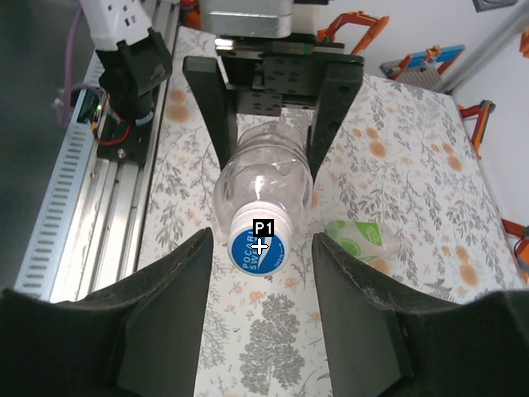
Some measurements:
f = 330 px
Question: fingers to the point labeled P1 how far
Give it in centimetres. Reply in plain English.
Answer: Approximately 0.4 cm.

